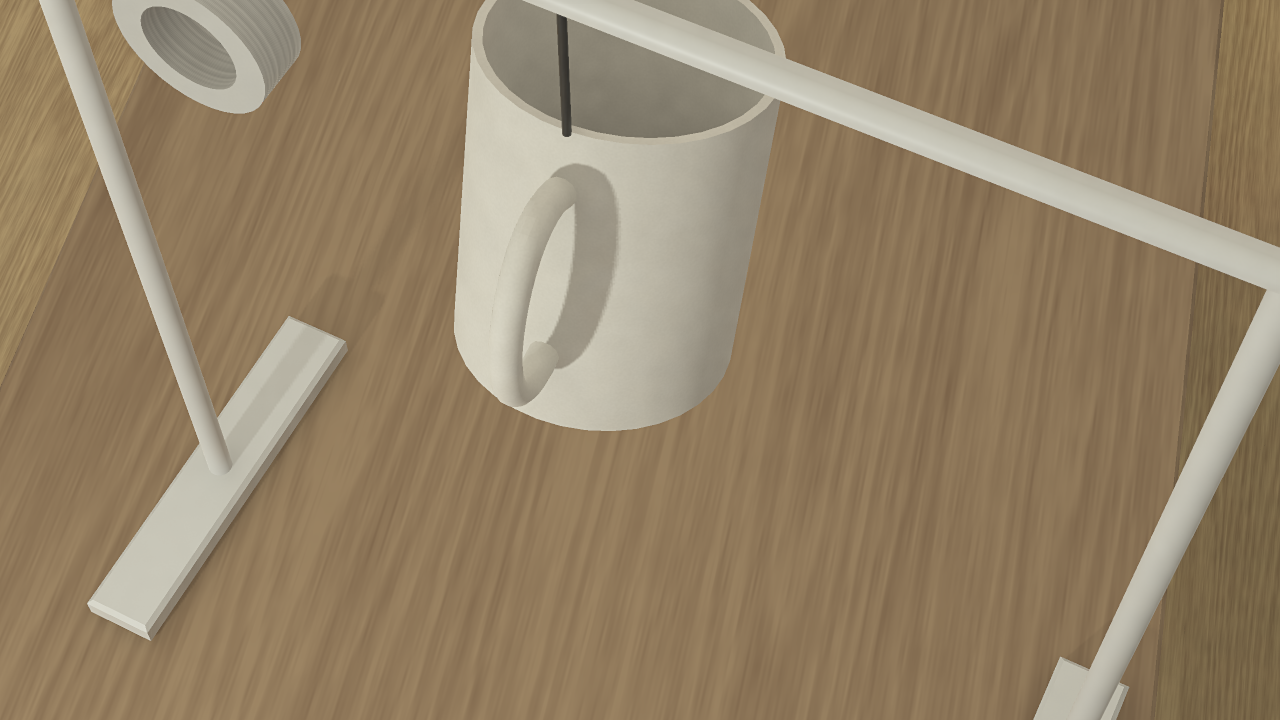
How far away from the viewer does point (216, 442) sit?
2.883ft

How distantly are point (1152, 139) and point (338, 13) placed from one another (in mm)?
409

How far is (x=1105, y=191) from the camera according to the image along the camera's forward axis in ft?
1.600

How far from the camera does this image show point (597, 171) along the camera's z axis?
0.580 metres

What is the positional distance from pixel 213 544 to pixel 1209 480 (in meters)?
0.477

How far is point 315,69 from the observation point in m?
1.034

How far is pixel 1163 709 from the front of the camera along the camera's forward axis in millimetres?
1793

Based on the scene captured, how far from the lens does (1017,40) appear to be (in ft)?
3.429

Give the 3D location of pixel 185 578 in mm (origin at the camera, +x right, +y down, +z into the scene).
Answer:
(-191, 92, 878)

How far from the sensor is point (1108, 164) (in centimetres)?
100.5

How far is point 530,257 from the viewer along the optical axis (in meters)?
0.571

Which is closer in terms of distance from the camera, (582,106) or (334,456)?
(582,106)

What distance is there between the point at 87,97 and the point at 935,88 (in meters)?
0.479

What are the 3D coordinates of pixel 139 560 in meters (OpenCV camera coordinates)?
(-0.211, 0.085, 0.880)

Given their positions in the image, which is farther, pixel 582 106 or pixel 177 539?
pixel 177 539

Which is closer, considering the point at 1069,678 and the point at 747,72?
the point at 747,72

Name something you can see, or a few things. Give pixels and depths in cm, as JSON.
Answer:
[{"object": "mug", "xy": [606, 216], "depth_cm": 59.1}]

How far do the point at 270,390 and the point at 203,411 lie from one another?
2.76 inches
